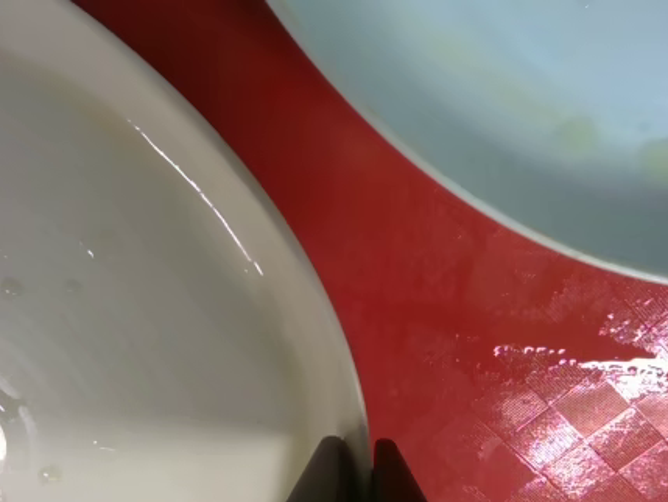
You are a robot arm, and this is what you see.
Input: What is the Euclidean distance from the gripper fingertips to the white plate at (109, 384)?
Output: 2.0 inches
